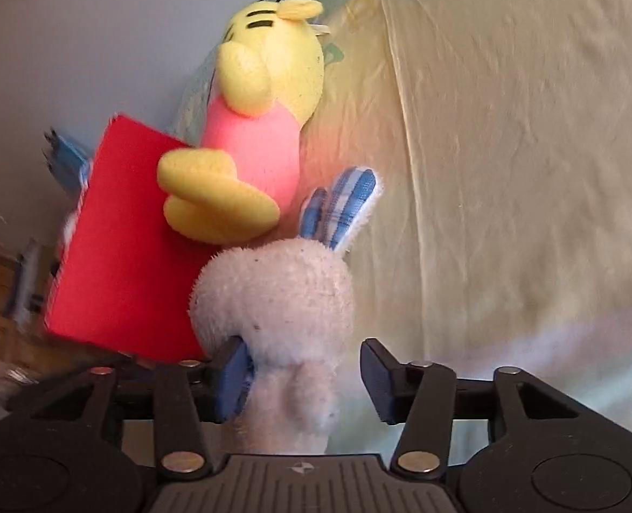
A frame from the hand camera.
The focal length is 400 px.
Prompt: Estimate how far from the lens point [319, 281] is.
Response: 5.1 inches.

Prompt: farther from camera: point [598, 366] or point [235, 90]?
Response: Point [235, 90].

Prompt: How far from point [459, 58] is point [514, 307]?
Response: 5.2 inches.

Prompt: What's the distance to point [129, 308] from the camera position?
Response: 10.9 inches.

